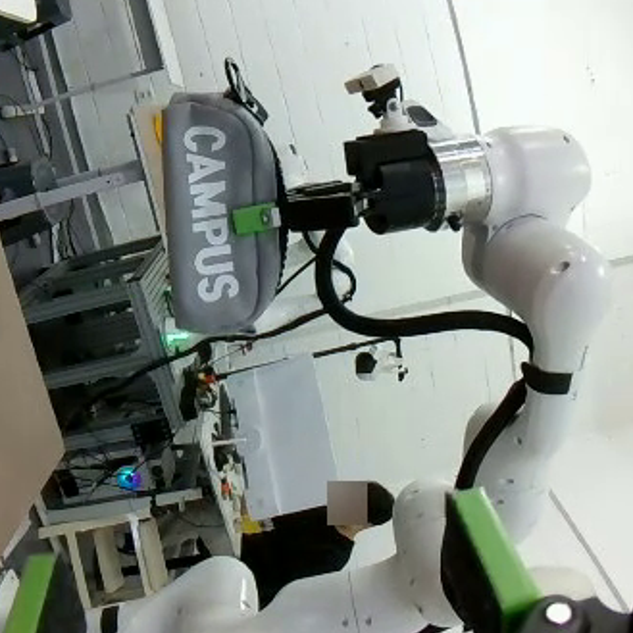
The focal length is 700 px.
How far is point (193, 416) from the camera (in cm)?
276.4
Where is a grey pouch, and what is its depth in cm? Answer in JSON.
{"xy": [222, 170], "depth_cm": 57.1}
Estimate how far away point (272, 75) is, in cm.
362.5
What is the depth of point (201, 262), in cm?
58.6
